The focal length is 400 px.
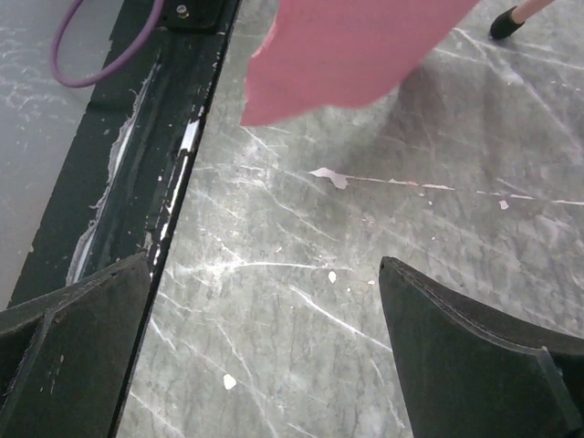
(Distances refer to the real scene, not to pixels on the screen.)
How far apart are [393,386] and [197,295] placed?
15.6cm

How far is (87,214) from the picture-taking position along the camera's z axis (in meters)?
0.33

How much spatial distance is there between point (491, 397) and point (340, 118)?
301 millimetres

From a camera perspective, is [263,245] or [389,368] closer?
[389,368]

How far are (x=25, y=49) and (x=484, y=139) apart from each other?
470 mm

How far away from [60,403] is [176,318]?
21.8cm

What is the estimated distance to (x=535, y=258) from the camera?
0.959 feet

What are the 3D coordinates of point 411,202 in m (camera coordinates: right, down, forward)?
(0.093, -0.013, 0.316)

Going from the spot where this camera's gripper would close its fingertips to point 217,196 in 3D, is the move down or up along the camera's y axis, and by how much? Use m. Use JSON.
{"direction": "up", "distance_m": 0.037}

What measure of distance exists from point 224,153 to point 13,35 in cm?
30.0

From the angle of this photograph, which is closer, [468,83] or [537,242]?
[537,242]

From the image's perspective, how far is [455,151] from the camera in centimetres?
32.8

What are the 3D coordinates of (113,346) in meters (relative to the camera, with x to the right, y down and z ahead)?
(-0.053, 0.038, 0.116)

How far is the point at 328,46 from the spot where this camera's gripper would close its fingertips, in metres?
0.15

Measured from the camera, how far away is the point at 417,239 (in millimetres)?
305

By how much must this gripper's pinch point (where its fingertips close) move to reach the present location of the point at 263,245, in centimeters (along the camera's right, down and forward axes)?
(-1.1, 0.3, 16.6)

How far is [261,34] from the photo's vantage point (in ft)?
1.29

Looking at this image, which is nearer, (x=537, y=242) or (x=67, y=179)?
(x=537, y=242)

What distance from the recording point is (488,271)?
0.29 meters

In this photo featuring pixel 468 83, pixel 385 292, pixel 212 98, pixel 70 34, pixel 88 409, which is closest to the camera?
pixel 88 409

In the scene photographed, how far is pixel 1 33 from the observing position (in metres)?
0.42

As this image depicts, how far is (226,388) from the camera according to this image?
28.0 cm

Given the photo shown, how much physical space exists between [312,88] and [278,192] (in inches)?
3.99

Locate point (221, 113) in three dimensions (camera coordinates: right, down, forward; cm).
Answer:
(-6.6, -9.7, 36.3)

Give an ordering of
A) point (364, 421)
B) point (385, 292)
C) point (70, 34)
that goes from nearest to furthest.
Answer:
1. point (385, 292)
2. point (364, 421)
3. point (70, 34)

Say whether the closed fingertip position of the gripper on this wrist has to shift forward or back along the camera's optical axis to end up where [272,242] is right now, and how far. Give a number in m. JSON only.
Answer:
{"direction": "forward", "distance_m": 0.166}

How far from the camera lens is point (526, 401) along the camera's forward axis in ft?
0.20
